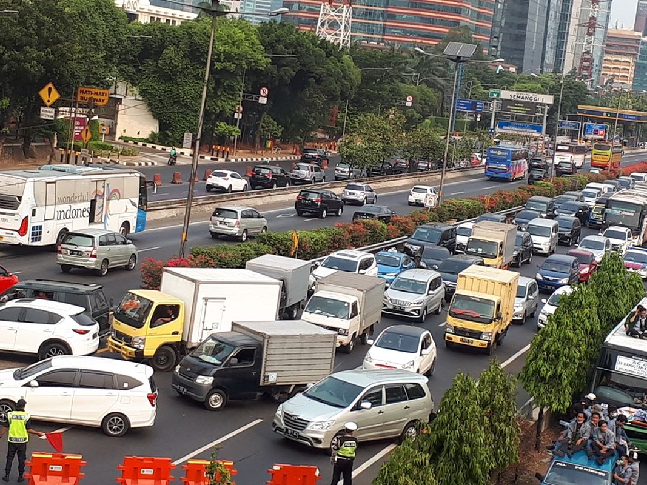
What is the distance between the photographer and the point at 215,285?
79.1ft

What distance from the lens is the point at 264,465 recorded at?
1834cm

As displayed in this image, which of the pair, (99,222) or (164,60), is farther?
(164,60)

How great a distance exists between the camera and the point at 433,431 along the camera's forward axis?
1519 cm

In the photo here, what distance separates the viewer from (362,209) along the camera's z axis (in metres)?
49.0

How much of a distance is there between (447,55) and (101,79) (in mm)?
25804

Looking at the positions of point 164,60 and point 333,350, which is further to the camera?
point 164,60

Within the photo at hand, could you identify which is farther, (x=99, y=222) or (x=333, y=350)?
(x=99, y=222)

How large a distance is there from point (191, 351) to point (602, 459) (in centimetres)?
1029

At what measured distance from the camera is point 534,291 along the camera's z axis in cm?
3530

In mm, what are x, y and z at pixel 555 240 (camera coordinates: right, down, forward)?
(11514, -105, 48910)

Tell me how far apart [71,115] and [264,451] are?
153ft

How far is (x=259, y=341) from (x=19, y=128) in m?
46.1

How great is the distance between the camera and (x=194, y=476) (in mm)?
15593

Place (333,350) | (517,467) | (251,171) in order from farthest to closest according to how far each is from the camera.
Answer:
(251,171) → (333,350) → (517,467)

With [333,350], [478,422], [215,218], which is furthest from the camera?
[215,218]

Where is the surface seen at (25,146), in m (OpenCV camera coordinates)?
(-18.34, -5.92, 60.95)

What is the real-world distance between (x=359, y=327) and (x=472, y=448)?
13149 millimetres

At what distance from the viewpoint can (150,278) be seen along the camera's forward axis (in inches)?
1112

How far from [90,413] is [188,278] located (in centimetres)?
607

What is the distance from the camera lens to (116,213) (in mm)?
39341

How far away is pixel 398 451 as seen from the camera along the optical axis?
503 inches

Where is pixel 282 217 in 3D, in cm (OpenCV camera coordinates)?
(-213, -130, 5106)
